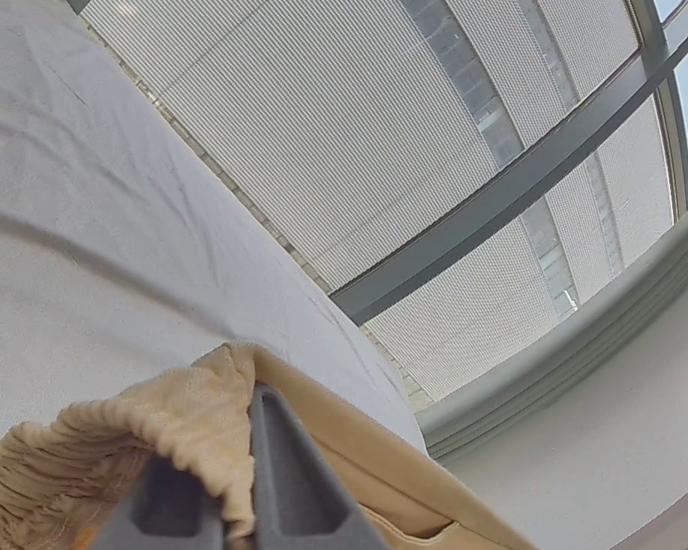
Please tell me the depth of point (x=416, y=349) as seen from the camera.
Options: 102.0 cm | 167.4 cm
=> 167.4 cm
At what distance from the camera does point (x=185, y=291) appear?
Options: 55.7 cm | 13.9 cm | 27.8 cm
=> 55.7 cm
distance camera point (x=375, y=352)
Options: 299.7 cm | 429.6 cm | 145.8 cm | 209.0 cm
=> 145.8 cm
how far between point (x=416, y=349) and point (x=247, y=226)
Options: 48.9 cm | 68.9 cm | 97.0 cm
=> 97.0 cm
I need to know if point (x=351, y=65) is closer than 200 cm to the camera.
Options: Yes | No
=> Yes
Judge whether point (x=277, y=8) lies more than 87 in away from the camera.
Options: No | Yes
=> No
